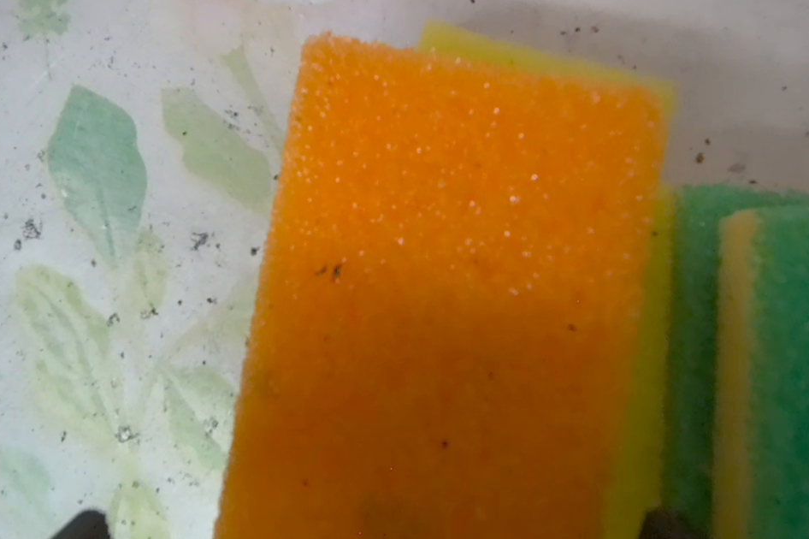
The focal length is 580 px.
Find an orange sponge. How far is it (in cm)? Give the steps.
Location: (459, 337)
Endpoints: (245, 364), (620, 420)
Span in the image = sqrt((620 - 245)**2 + (420 - 364)**2) = 379 px
Actual span ~ 6.4 cm
Depth = focal length * actual span / span in the image = 580 * 6.4 / 379 = 9.8 cm
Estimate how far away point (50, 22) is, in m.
0.186
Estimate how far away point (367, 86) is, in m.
0.104
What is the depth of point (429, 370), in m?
0.099
